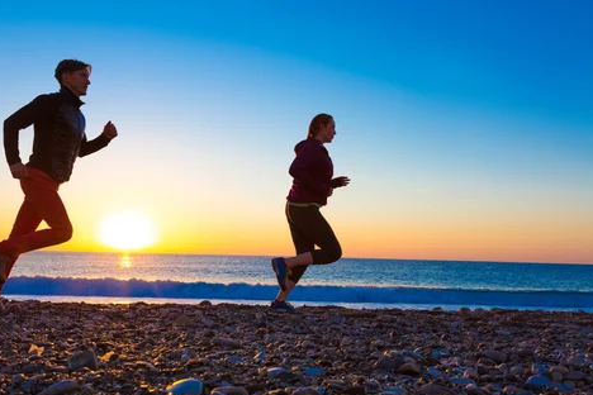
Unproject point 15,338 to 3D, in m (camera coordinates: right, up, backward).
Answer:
(-1.98, -1.00, -3.75)

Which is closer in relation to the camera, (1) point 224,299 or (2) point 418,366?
(2) point 418,366

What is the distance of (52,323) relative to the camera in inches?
178

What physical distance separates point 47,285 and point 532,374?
42.0ft

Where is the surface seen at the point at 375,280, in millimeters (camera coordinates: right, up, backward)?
(5453, -5753, -38052)

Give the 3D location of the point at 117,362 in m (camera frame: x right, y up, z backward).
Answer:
(-1.04, -0.96, -3.12)

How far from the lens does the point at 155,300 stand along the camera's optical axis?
1091 cm

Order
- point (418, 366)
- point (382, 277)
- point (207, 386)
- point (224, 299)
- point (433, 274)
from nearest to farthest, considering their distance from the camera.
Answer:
point (207, 386) → point (418, 366) → point (224, 299) → point (382, 277) → point (433, 274)

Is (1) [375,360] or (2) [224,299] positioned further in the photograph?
(2) [224,299]

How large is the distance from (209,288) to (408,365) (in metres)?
10.9

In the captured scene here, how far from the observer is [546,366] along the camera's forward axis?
3.38m

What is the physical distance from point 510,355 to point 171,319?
2.93 metres

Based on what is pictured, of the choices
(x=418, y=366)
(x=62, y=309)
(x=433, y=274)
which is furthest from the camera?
(x=433, y=274)

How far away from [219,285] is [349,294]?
3.26m

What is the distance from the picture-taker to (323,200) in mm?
6038

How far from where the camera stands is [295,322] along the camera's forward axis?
515 cm

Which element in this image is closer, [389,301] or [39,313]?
[39,313]

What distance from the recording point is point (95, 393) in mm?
2421

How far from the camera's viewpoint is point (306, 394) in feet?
7.92

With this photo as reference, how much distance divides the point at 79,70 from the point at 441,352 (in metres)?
3.77

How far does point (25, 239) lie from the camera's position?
15.1 feet

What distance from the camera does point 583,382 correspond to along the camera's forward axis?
3.11 m

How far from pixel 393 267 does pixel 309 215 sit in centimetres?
5338
